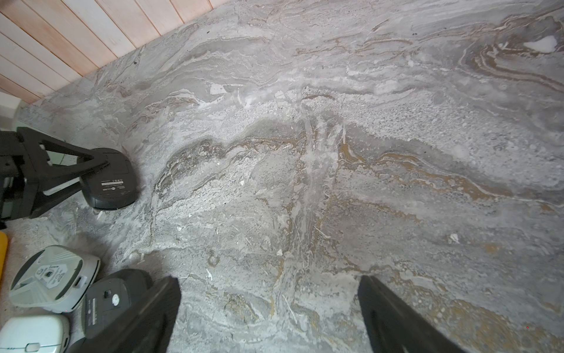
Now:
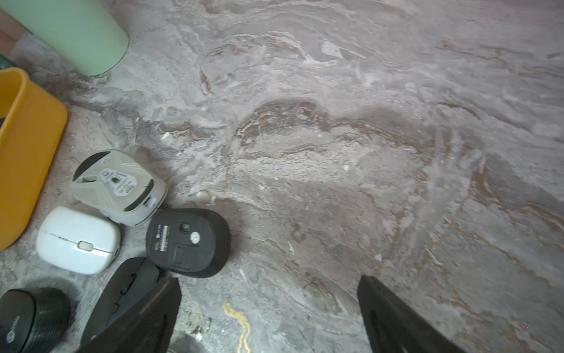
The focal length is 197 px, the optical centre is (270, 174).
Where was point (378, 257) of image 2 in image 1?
[279, 252]
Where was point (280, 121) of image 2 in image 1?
[187, 164]
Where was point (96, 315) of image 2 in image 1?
out of view
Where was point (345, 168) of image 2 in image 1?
[242, 183]
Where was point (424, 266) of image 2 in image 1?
[317, 245]
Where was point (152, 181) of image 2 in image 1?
[80, 262]
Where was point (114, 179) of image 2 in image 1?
[47, 274]
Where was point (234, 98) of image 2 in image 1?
[149, 159]
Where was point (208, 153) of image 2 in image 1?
[134, 215]
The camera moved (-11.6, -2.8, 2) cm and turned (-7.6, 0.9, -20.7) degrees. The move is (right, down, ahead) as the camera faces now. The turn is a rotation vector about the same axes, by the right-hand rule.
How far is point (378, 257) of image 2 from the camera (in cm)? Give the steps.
Same point in image 1: (279, 252)
Lens distortion: small
With the camera's turn undone = (279, 252) rotated by (7.6, -0.9, 20.7) degrees = (253, 221)
Parallax in x = 253 − 378 = -125 px
Pixels from centre = 253 − 270 = -17 px
Depth = (focal length × move right − pixels from centre × move ahead) ÷ parallax = (197 × (-11.6) − (-17) × 2) ÷ (-125) = (-2285.2 − (-34)) ÷ (-125) = -2251.2 ÷ (-125) = 18.0 cm
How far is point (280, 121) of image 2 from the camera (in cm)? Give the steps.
Same point in image 1: (187, 164)
Lens distortion: small
With the camera's turn undone = (187, 164) rotated by (7.6, -0.9, 20.7) degrees = (195, 107)
Parallax in x = 195 − 280 = -85 px
Pixels from centre = 195 − 270 = -75 px
Depth = (focal length × move right − pixels from centre × move ahead) ÷ parallax = (197 × (-11.6) − (-75) × 2) ÷ (-85) = (-2285.2 − (-150)) ÷ (-85) = -2135.2 ÷ (-85) = 25.1 cm
